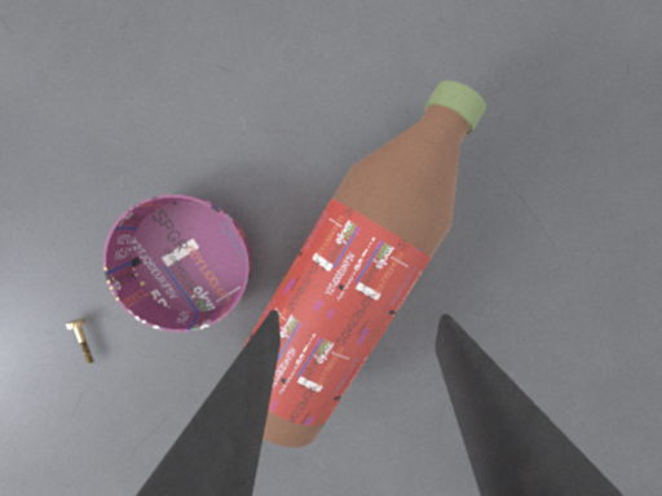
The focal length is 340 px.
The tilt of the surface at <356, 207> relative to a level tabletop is 44 deg.
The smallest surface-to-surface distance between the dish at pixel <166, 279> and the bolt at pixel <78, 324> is 0.040 metres.
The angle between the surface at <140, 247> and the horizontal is 0 deg.
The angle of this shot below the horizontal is 79 deg.
